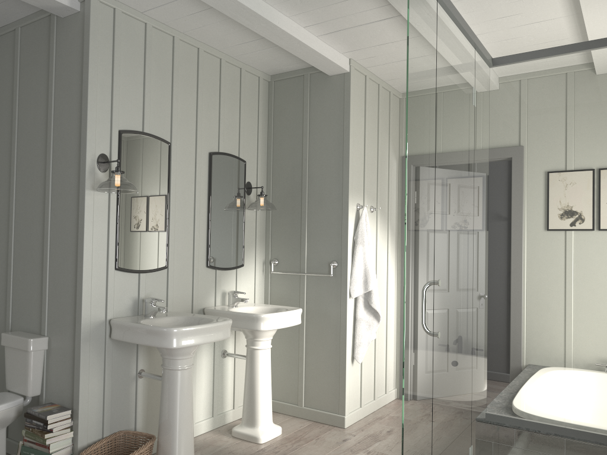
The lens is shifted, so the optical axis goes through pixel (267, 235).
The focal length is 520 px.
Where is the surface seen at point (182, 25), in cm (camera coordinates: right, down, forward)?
(-55, -138, 343)

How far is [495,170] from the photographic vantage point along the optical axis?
1.61m

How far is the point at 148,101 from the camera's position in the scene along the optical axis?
3309 mm

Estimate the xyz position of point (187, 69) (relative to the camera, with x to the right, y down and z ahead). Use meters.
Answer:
(-0.55, -1.15, 3.61)

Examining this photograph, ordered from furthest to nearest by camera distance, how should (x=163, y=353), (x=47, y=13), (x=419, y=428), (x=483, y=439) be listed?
(x=47, y=13), (x=163, y=353), (x=419, y=428), (x=483, y=439)

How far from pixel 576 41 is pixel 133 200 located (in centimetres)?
243

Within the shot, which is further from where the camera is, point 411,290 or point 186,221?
point 186,221

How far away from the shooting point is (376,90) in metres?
4.39

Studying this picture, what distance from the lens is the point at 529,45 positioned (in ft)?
5.16

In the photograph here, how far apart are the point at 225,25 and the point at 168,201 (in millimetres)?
1207

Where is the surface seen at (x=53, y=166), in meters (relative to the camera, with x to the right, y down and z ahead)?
(-1.28, -0.42, 3.14)

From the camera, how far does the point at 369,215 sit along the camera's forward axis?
14.0ft

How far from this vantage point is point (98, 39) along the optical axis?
3.02 metres

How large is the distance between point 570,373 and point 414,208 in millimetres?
665

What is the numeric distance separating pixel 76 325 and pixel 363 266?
2.10 metres

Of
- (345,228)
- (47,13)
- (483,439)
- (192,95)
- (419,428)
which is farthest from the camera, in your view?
(345,228)

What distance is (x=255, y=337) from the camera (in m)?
3.65

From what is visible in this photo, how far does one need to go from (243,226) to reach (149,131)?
1.13 metres

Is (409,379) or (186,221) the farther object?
(186,221)

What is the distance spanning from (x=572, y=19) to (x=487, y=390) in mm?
1121

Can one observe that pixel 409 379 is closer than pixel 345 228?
Yes

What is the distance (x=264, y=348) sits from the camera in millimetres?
3666

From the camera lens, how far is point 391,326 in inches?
184
